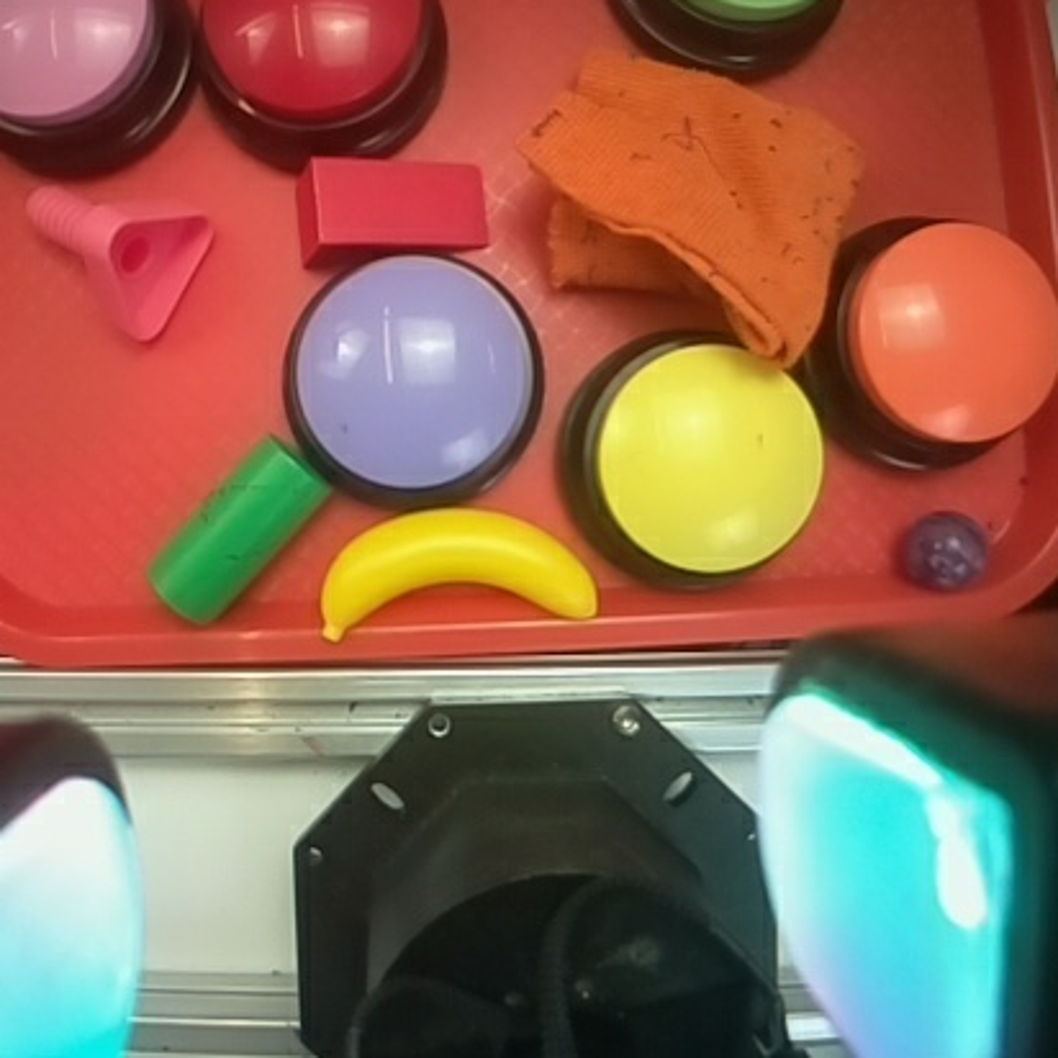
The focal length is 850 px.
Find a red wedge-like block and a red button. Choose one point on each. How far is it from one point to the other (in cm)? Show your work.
Red wedge-like block: pixel (389, 206), depth ≈ 28.0 cm
Red button: pixel (319, 26), depth ≈ 26.2 cm
Gap in the image plane ≈ 5.6 cm
Depth gap = 28.0 - 26.2 = 1.8 cm
Total distance = √(gap in the image plane² + depth gap²) = √(5.6² + 1.8²) = 5.9 cm
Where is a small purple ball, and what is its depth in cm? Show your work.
Pixel: (946, 550)
Opposite edges: (900, 552), (989, 552)
Apparent size = 989 - 900 = 89 px
Real size ≈ 2.9 cm
Distance from the camera = focal length × real size / apparent size = 850 × 2.9 / 89 = 27.7 cm
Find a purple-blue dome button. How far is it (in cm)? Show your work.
Pixel: (414, 376)
Opposite edges: (286, 378), (535, 378)
Apparent size = 535 - 286 = 249 px
Real size ≈ 7.6 cm
Distance from the camera = focal length × real size / apparent size = 850 × 7.6 / 249 = 25.9 cm
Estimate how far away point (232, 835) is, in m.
0.28
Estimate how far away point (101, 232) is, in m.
0.26
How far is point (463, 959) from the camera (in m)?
0.19
